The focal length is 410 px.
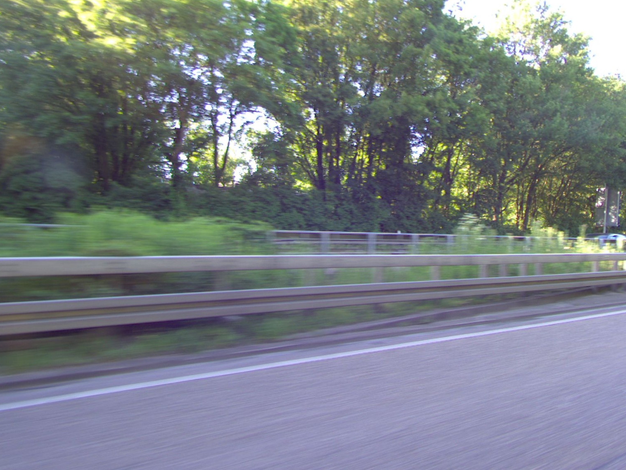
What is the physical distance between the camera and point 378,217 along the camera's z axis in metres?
27.2

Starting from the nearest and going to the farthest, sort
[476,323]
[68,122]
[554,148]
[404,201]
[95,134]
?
[476,323] → [68,122] → [95,134] → [404,201] → [554,148]

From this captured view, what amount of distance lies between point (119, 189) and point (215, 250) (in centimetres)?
1647

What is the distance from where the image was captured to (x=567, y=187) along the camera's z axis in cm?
4028

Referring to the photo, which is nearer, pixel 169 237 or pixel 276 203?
pixel 169 237

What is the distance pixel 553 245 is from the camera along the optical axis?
1101cm

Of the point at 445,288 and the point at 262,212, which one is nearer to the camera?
the point at 445,288

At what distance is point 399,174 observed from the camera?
92.8 feet

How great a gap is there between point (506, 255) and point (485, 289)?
1.09 metres

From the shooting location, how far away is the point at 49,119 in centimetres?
1841

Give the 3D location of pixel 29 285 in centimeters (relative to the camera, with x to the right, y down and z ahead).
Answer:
(-309, 53, 458)

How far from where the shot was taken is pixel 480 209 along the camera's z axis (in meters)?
34.4

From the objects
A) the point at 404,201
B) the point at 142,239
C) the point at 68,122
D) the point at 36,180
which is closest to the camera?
the point at 142,239

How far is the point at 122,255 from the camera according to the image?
192 inches

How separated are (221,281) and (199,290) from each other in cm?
68

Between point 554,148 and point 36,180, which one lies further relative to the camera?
point 554,148

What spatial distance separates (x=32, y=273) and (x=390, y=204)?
26.2 m

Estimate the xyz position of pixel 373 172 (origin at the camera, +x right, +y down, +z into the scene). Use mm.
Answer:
(4154, -4092, 27855)

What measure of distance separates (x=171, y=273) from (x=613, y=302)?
9728 millimetres

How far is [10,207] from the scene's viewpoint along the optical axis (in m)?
19.3

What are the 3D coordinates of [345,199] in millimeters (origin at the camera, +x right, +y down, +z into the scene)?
(2272, -2355, 27684)

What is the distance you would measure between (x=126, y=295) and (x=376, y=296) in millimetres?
3542

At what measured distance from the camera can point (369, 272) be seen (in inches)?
300
